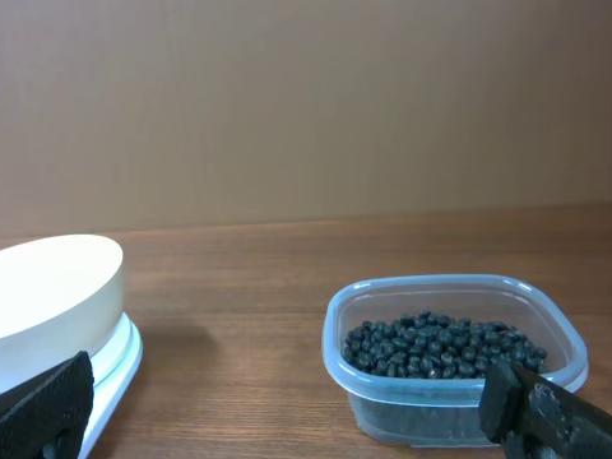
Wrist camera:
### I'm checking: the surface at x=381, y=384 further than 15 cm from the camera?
Yep

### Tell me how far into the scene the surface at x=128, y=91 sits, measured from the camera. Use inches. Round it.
Somewhere near 23 in.

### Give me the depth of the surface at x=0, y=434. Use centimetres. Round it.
The camera is 6 cm from the surface at x=0, y=434.

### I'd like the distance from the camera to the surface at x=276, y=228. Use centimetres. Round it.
Depth: 63 cm.

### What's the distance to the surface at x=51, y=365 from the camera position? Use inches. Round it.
12 in or so.

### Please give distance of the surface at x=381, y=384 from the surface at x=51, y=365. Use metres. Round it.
Roughly 0.24 m.

